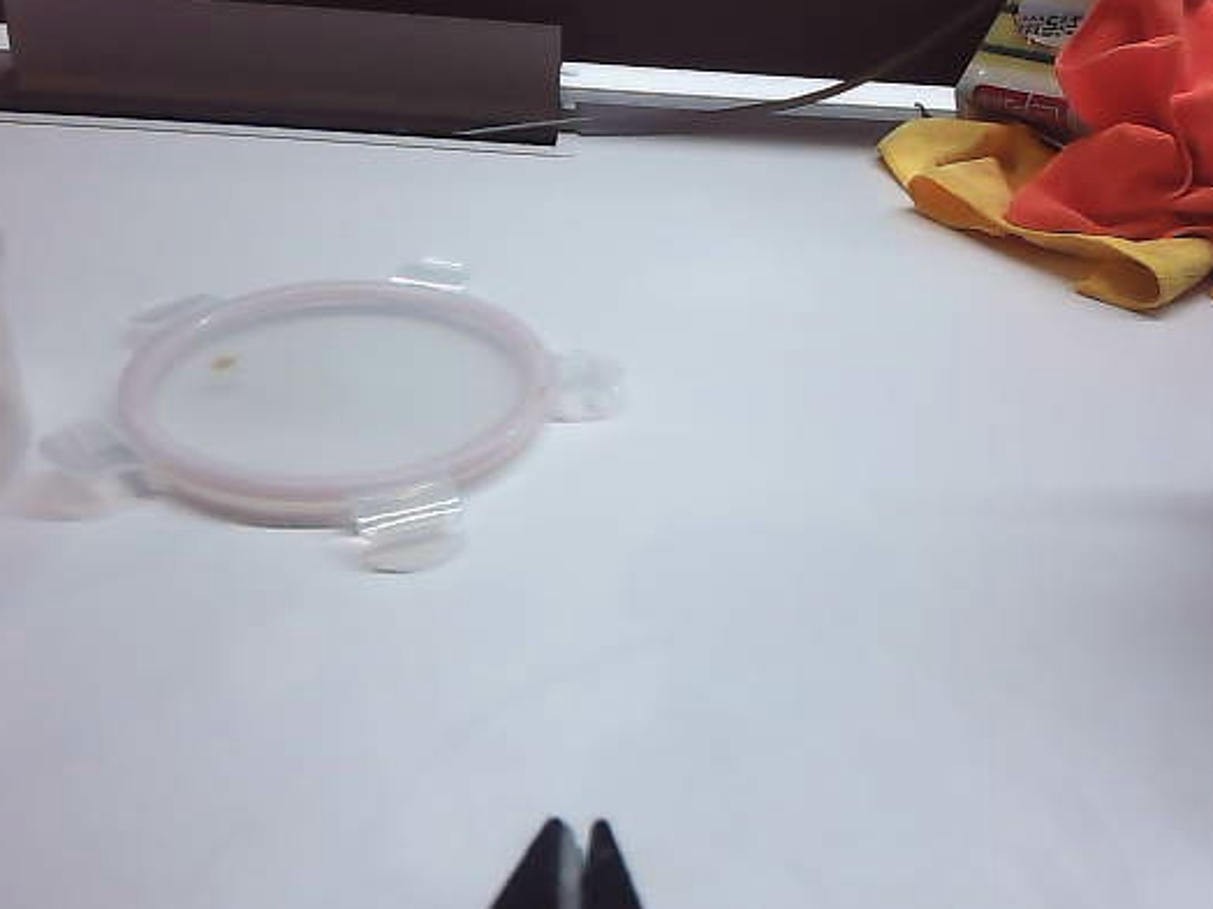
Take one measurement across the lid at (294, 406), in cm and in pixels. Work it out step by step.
Physical span: about 15.5 cm
Edges: (128, 435), (550, 364)
Span in pixels = sqrt((550 - 128)^2 + (435 - 364)^2) = 428 px
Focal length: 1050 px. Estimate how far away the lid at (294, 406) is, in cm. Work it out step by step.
Depth = focal length * physical span / span in pixels = 1050 * 15.5 / 428 = 38.0 cm
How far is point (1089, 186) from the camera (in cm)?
59.3
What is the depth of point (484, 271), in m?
0.51
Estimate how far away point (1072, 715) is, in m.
0.30
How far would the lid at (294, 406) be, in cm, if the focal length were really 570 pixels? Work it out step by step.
Depth = focal length * physical span / span in pixels = 570 * 15.5 / 428 = 20.6 cm
